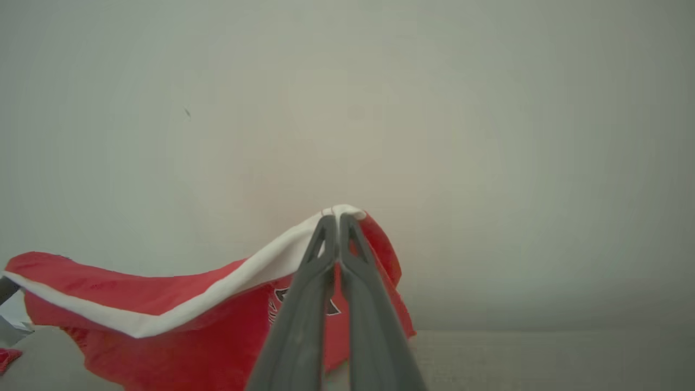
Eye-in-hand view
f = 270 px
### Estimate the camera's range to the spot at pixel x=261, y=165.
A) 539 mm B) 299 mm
B) 299 mm

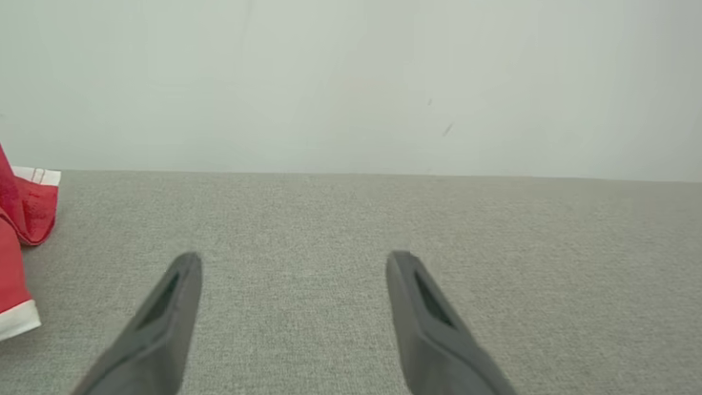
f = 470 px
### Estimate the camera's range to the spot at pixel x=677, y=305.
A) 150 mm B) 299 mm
B) 299 mm

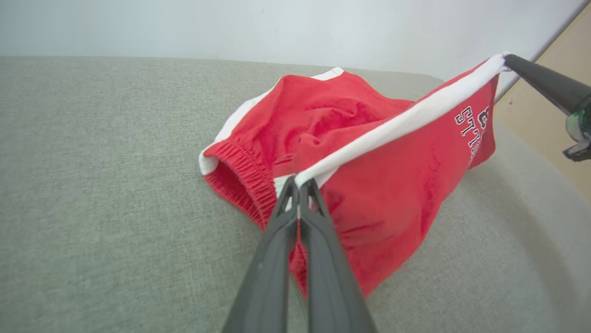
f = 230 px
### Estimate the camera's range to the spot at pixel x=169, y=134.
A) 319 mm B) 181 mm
B) 181 mm

